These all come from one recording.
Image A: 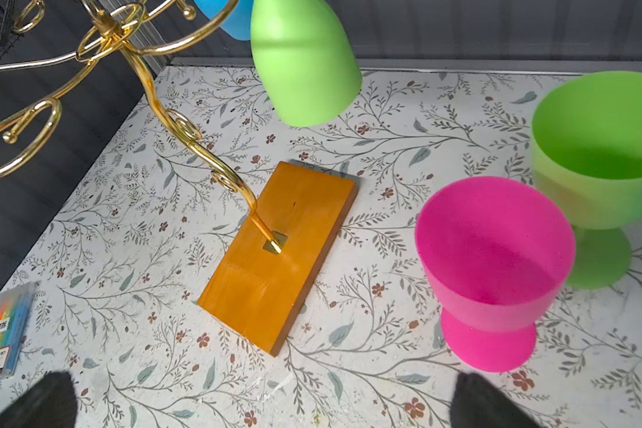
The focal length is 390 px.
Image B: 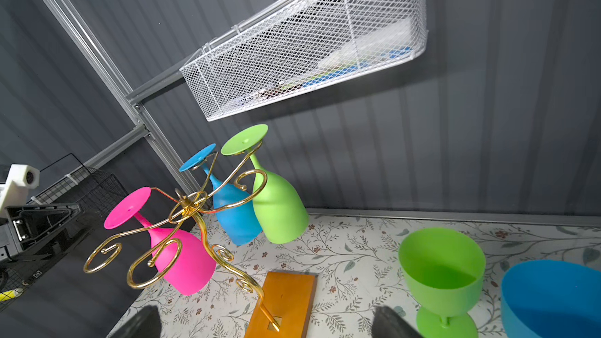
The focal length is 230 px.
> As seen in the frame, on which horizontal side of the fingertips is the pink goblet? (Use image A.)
right
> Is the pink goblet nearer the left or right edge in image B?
left
